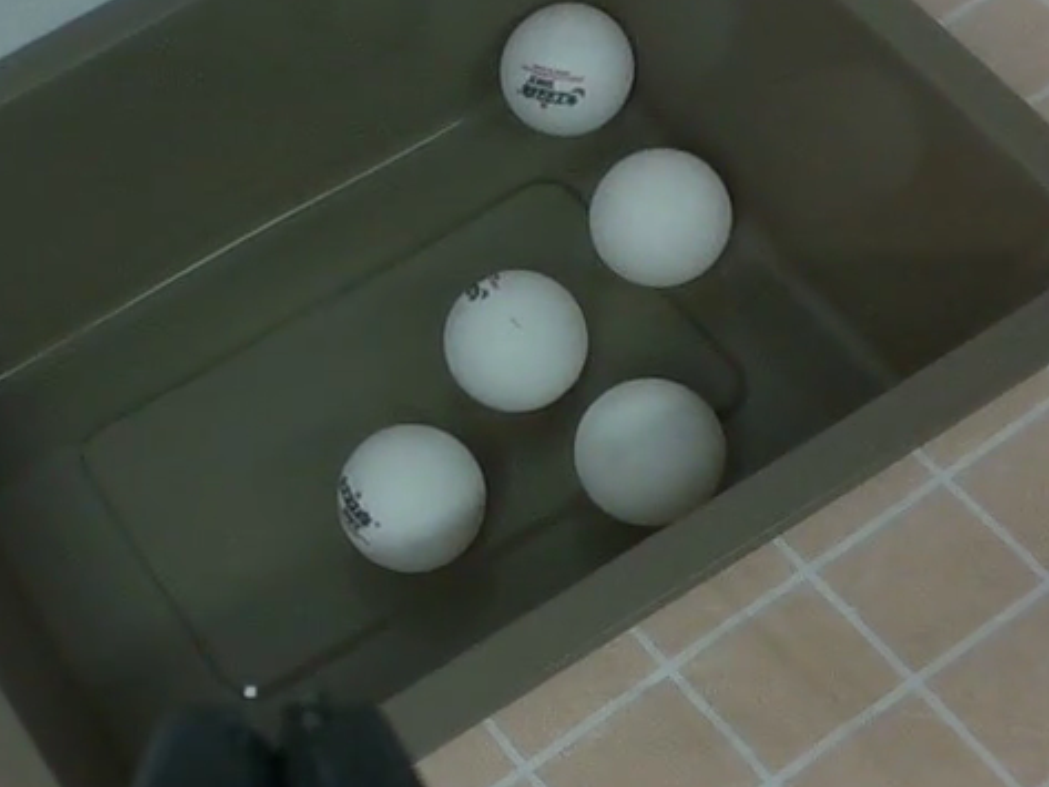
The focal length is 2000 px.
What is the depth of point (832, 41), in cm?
53.7
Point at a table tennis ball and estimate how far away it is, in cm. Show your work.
Position in the image: (413, 486)
Edges: (359, 445), (462, 549)
Span in the image = sqrt((462 - 359)**2 + (549 - 445)**2) = 146 px
True span ~ 3.9 cm
Depth = focal length * true span / span in the image = 2000 * 3.9 / 146 = 53.4 cm
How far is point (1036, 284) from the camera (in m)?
0.500
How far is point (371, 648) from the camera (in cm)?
54.3
